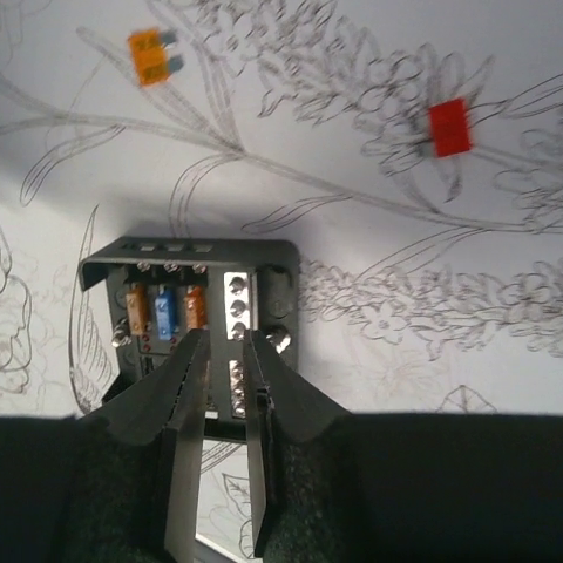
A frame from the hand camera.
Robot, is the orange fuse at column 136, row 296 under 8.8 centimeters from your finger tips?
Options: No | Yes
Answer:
Yes
